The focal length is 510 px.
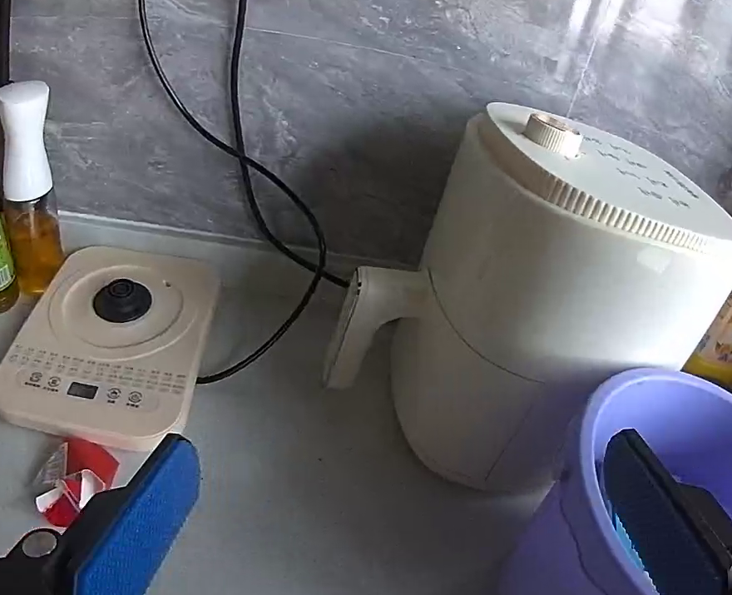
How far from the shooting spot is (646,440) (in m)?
0.31

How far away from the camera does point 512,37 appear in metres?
0.40

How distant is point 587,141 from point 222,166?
0.33 m

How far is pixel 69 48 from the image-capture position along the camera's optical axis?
0.38 m

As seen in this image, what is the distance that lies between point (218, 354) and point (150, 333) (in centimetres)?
6.7

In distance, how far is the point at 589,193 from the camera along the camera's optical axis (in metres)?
0.25

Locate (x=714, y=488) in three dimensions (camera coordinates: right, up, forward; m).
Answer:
(0.251, -0.141, 0.291)

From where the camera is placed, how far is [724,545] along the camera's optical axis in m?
0.06

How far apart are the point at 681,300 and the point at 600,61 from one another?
0.857 feet

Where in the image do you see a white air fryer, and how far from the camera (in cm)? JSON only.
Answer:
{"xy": [566, 303], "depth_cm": 27.4}

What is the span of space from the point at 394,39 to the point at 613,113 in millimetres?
225

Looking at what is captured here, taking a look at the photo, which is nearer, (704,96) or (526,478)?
(526,478)

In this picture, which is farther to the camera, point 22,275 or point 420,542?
point 22,275

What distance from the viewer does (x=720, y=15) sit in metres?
0.36

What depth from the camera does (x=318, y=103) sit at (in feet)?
1.43

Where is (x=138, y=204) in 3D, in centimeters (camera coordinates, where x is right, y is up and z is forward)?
(-23.6, 9.5, 48.7)

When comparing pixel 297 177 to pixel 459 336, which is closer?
pixel 459 336

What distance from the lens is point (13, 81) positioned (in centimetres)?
38.5
